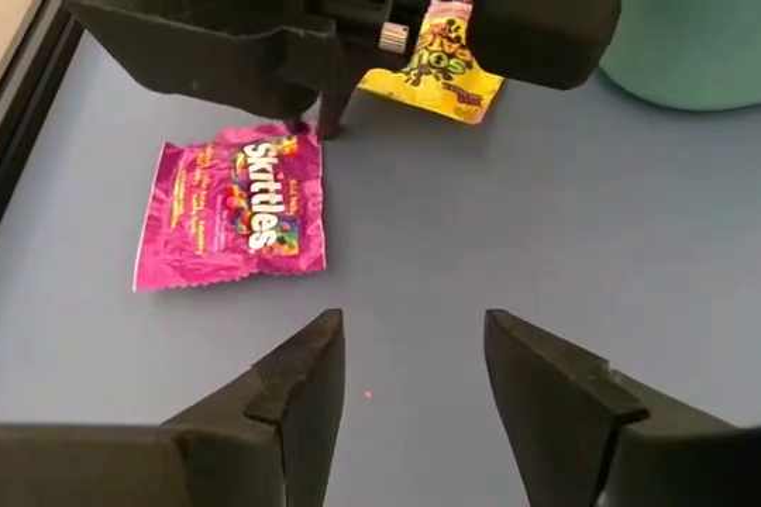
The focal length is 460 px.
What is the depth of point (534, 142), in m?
0.196
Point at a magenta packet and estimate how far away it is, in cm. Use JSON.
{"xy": [234, 216], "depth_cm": 19.1}
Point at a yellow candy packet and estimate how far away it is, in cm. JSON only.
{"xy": [444, 83], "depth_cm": 20.1}
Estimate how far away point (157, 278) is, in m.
0.183
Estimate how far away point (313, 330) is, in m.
0.091
